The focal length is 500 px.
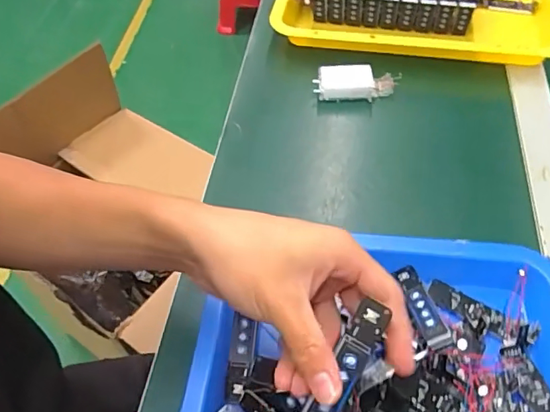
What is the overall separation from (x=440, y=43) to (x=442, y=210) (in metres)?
0.20

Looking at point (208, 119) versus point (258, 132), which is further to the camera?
point (208, 119)

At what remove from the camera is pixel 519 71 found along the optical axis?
1.864 feet

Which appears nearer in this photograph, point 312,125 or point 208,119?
point 312,125

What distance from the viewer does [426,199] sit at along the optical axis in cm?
46.4

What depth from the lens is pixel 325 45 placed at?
0.58 m

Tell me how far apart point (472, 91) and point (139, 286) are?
0.81 m

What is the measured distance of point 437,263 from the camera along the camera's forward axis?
1.293ft

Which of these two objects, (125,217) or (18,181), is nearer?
(125,217)

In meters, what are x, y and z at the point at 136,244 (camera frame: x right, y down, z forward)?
(-0.086, 0.024, 0.312)

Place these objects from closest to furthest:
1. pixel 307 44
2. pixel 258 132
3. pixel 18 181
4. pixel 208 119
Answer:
pixel 18 181 → pixel 258 132 → pixel 307 44 → pixel 208 119

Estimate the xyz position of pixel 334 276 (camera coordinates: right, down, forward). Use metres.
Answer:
(0.034, 0.040, 0.283)

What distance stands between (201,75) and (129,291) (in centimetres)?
132.7

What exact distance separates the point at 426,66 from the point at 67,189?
0.43 metres

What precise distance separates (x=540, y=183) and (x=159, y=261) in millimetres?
353

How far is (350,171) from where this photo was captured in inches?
19.17

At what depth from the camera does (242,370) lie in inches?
14.08

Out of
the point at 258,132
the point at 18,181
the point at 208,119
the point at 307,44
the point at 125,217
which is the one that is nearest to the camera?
the point at 125,217

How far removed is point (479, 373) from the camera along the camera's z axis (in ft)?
1.14

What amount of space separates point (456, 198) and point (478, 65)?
0.656 ft

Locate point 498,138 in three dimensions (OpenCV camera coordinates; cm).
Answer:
(21.9, -6.7, 49.4)

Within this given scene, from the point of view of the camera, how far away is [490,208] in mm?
449

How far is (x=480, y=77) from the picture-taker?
56.7 centimetres
